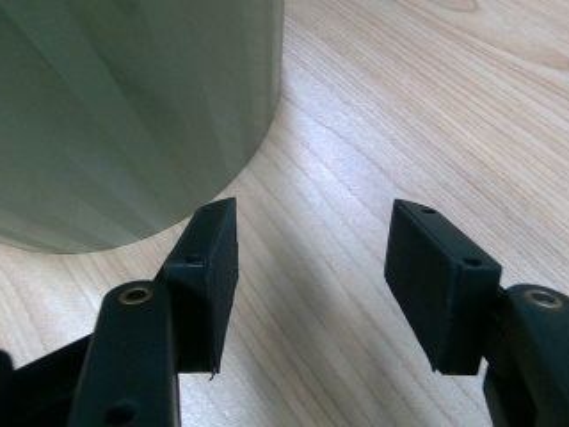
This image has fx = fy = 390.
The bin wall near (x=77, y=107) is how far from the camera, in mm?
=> 84 mm
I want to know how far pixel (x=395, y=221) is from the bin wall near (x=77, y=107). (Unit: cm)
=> 8.0 cm
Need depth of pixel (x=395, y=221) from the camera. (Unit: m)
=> 0.099 m
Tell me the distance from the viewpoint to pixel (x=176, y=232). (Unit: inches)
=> 5.8 in
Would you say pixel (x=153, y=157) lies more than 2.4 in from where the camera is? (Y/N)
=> Y
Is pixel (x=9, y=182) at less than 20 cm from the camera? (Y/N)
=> Y
